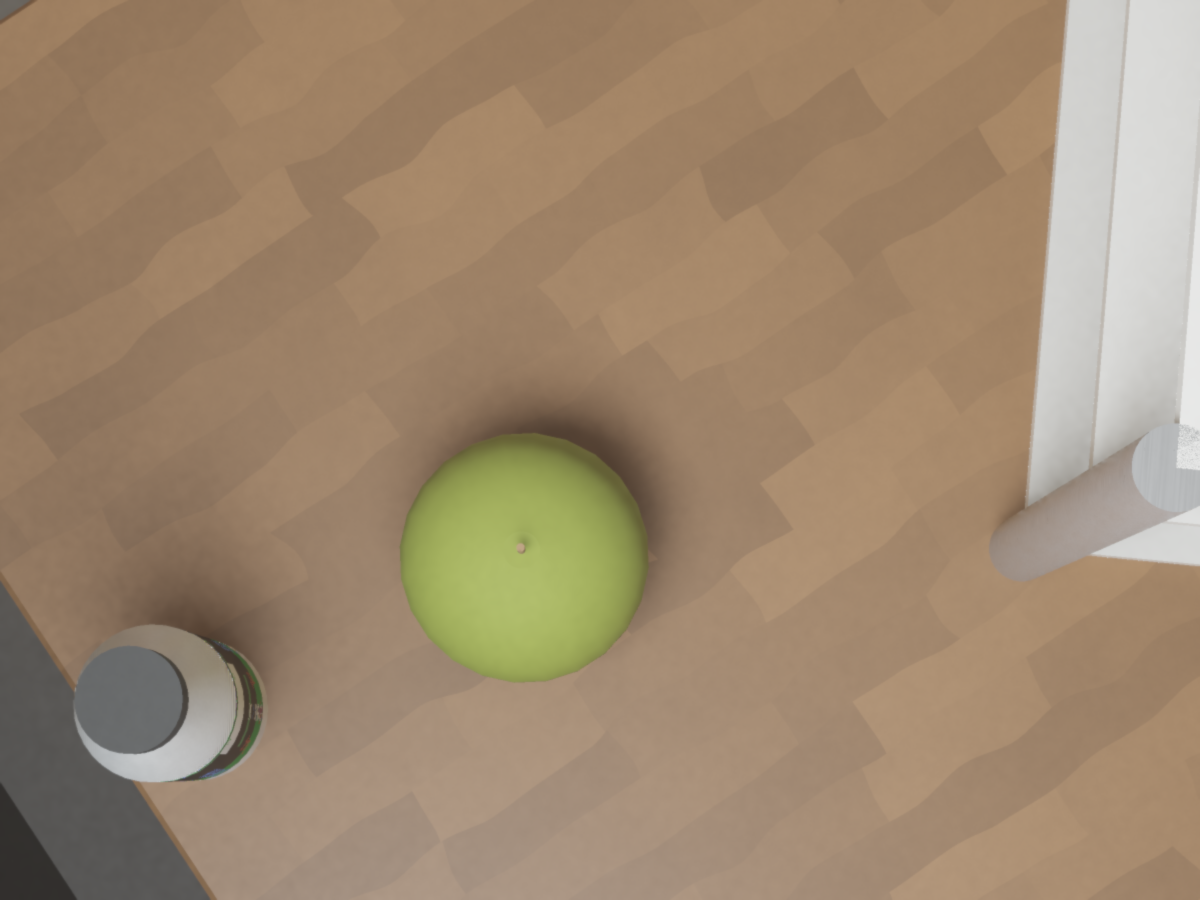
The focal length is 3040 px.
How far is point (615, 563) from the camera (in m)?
0.930
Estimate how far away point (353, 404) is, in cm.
99.7
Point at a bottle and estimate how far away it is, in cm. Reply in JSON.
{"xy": [169, 705], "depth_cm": 84.4}
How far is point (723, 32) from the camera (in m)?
1.010
